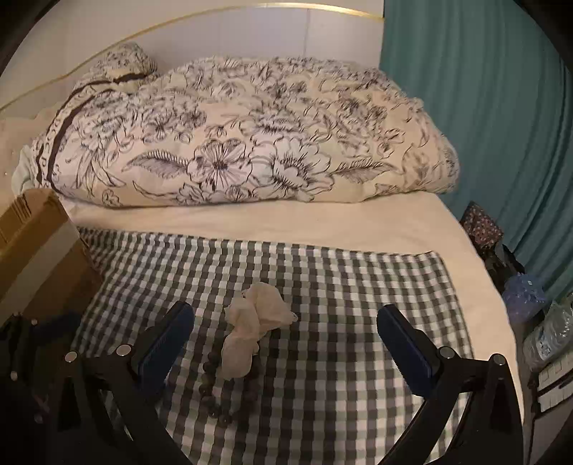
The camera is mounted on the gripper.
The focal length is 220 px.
(1) Identify the one closer to the camera: pixel [389, 323] or pixel [385, 165].
Solution: pixel [389, 323]
(2) What distance is pixel [294, 389] from the camera at in centimetres? Leave out the unit.
Solution: 16.7
(3) What's the depth of pixel [213, 282] in this frame in centimetres? Leave out the unit.
Solution: 25.0
